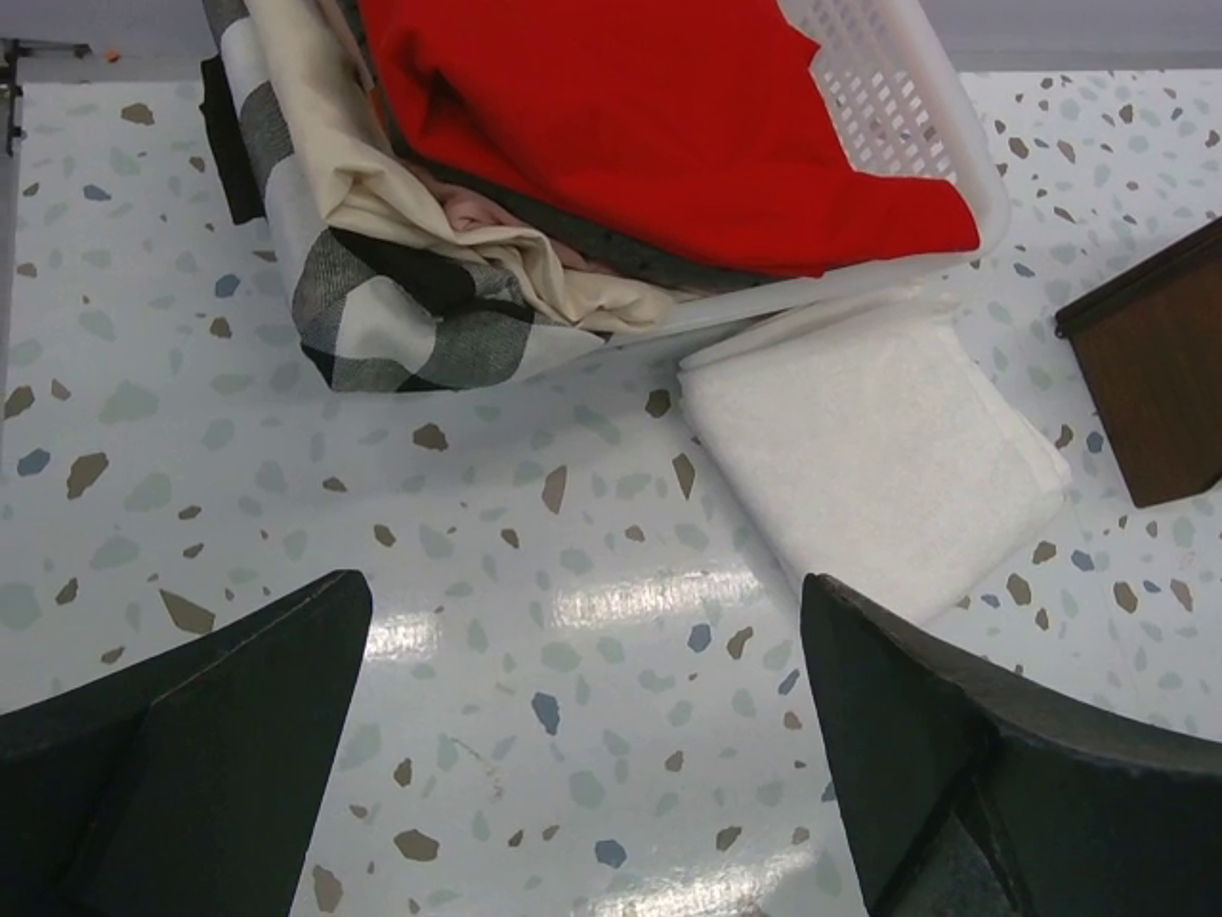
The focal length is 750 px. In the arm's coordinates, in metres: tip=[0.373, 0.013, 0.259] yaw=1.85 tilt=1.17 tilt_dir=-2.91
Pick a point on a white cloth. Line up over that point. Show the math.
White cloth: at (888, 472)
Where the gripper would land: (537, 666)
Offset right in the picture ~ 0.188 m
Offset up in the picture ~ 0.103 m
Picture right, in the arm's axes = (cos(yaw), sin(yaw)) = (cos(1.85), sin(1.85)) = (-0.276, 0.961)
Picture up, in the arm's axes = (-sin(yaw), cos(yaw)) = (-0.961, -0.276)
Move = offset right * picture right + offset up * picture up = 0.188 * (-0.276, 0.961) + 0.103 * (-0.961, -0.276) = (-0.151, 0.152) m
Goal = tip + move = (0.373, 0.013) + (-0.151, 0.152) = (0.222, 0.165) m
Distance to move = sqrt((-0.151)**2 + 0.152**2) = 0.214 m
Lined up to begin with (within 0.02 m)? 0.214 >= 0.02, so no
